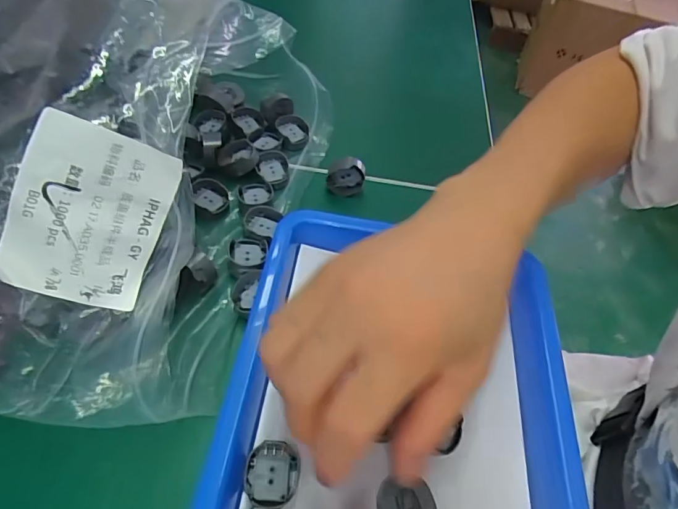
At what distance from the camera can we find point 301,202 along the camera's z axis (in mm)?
350

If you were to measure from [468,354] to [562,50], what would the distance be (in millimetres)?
1985

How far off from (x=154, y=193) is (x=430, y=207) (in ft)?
0.430

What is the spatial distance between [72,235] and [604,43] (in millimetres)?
2186

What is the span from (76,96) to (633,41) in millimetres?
333

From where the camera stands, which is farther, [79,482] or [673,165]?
[673,165]

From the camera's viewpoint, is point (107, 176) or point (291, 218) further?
point (291, 218)

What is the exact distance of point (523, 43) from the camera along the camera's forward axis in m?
2.033

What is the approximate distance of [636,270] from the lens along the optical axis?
1238 mm

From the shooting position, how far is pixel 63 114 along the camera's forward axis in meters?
0.192

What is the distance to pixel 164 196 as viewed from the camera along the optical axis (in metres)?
0.215

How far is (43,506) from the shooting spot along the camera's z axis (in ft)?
0.711

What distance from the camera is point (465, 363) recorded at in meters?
0.186

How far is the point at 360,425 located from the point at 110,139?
157mm

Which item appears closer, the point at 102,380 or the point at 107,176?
the point at 107,176

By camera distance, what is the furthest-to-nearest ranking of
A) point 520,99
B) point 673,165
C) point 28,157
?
point 520,99, point 673,165, point 28,157

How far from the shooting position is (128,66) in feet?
0.685

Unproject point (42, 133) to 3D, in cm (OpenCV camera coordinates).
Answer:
(-12.2, -5.0, 19.0)

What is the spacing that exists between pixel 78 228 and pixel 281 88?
0.236 metres

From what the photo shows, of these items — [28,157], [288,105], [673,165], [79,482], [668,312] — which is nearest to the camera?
[28,157]

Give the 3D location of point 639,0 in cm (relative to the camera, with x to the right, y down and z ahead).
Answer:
(112.2, -94.9, 171.9)

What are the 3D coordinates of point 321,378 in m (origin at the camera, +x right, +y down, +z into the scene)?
(-0.007, 0.048, 0.179)

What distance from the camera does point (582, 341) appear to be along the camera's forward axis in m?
1.131
